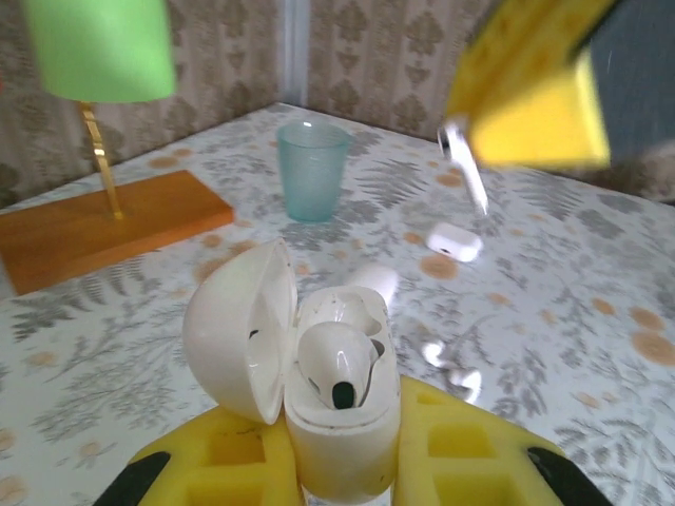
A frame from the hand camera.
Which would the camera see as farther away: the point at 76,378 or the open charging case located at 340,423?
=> The farther one is the point at 76,378.
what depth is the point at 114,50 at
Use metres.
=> 0.241 metres from the camera.
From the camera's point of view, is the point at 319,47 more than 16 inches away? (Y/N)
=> Y.
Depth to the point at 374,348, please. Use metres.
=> It's 0.078 metres away.
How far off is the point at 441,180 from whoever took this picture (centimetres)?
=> Maybe 60.2 centimetres.
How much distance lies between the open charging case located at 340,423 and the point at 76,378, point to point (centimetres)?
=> They're about 30.2 centimetres apart.
